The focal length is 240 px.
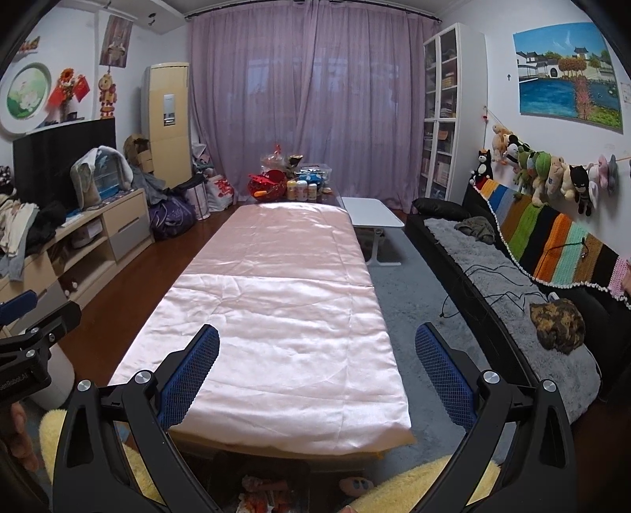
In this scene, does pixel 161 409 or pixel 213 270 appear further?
pixel 213 270

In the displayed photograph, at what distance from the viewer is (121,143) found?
62.24 inches

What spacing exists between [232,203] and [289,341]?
95.17 inches

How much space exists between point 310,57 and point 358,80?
542 mm

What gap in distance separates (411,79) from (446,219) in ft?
5.250

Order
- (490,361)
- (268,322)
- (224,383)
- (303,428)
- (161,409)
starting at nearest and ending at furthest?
(161,409)
(303,428)
(224,383)
(268,322)
(490,361)

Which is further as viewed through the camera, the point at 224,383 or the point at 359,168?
the point at 359,168

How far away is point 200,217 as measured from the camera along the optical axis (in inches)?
85.01

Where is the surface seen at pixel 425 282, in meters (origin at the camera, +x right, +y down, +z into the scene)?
(0.639, 0.131, 1.294)

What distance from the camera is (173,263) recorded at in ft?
4.770

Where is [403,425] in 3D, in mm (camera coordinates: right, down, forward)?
(131, 246, 281)

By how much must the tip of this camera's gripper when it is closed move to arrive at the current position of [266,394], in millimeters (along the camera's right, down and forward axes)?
(-78, 176, 208)

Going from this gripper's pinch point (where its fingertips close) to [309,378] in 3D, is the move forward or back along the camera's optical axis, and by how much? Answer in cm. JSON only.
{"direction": "forward", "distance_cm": 24.0}

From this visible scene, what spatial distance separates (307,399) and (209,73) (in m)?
2.885

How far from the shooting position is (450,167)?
1.726m

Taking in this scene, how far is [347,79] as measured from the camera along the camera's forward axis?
1919mm

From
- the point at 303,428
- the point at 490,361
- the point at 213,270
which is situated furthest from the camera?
the point at 490,361

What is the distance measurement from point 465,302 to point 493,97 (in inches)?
66.66

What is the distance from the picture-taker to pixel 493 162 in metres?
1.417

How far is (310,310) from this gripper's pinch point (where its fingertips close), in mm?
398

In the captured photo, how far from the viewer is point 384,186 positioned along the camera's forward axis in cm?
244.4

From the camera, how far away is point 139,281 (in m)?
1.249

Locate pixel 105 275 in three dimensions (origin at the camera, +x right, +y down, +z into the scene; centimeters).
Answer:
(-139.4, 10.5, 117.5)

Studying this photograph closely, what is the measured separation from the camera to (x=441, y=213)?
5.442 feet

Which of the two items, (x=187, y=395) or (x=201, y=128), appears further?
(x=201, y=128)

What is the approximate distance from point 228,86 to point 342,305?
101.79 inches

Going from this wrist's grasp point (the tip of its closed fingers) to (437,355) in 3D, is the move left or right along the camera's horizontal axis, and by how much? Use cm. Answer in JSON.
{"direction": "right", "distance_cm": 5.1}
